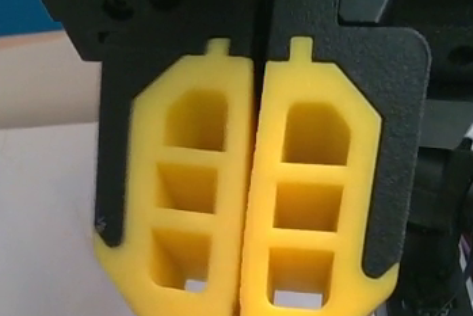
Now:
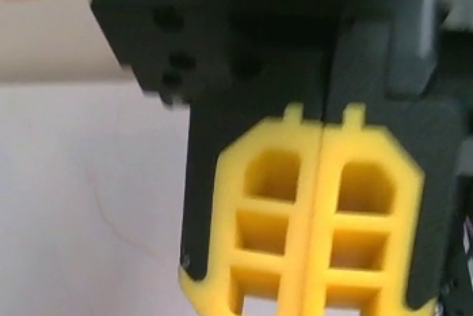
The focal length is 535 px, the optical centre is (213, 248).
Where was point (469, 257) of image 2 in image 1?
[467, 276]
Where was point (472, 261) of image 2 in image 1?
[470, 281]
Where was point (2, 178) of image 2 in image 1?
out of view
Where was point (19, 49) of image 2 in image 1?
[9, 95]
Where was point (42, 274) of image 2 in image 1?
[31, 315]
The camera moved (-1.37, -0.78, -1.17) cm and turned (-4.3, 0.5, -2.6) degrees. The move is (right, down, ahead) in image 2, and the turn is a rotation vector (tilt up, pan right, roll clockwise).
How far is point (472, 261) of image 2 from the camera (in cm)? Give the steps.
Same point in image 1: (470, 281)
Lens distortion: small
Corrected for the turn = (470, 281) rotated by (4.3, -0.5, 2.6) degrees = (463, 252)
Shift in x = 463 − 472 = -9 px, too small to triangulate
Estimated depth ≈ 50.4 cm
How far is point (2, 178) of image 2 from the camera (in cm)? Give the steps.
Same point in image 1: out of view, so can't triangulate
Estimated depth ≈ 66.0 cm
